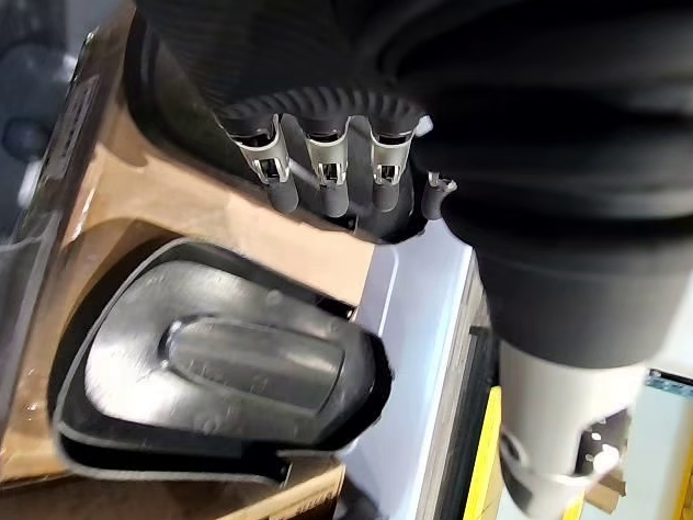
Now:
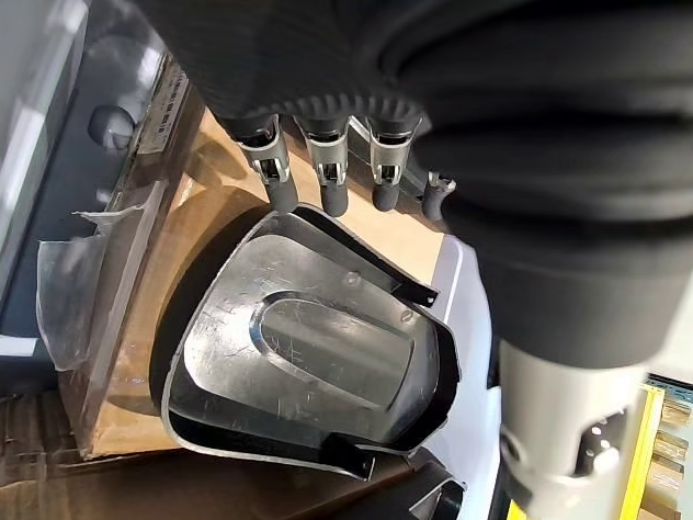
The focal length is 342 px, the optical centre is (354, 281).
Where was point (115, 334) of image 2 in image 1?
[15, 366]
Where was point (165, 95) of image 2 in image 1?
[69, 118]
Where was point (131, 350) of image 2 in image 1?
[29, 380]
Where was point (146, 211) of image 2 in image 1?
[43, 242]
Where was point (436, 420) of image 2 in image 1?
[369, 418]
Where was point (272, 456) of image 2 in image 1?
[182, 472]
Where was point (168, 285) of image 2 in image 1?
[65, 317]
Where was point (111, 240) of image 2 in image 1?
[14, 270]
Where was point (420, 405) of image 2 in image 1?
[354, 405]
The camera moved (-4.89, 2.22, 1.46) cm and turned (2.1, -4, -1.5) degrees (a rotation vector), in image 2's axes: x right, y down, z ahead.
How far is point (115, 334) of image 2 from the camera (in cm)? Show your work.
Same point in image 1: (15, 366)
Lens distortion: small
With the camera's turn undone = (15, 366) rotated by (-2.1, 4, 1.5) degrees = (55, 365)
Disparity in x = 55 − 115 = -60 px
Pixels from centre = 55 − 354 = -299 px
Depth = (focal length × move right − pixels from centre × move ahead) ÷ disparity = (342 × (-4.89) − (-299) × 1.46) ÷ (-60) = (-1672.38 − (-436.54)) ÷ (-60) = -1235.84 ÷ (-60) = 20.6 cm
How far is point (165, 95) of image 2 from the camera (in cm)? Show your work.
Same point in image 1: (69, 118)
Lens distortion: small
With the camera's turn undone = (69, 118) rotated by (-2.1, 4, 1.5) degrees = (115, 135)
Disparity in x = 115 − 165 = -50 px
Pixels from centre = 115 − 354 = -239 px
Depth = (focal length × move right − pixels from centre × move ahead) ÷ disparity = (342 × (-4.89) − (-239) × 1.46) ÷ (-50) = (-1672.38 − (-348.94)) ÷ (-50) = -1323.44 ÷ (-50) = 26.5 cm
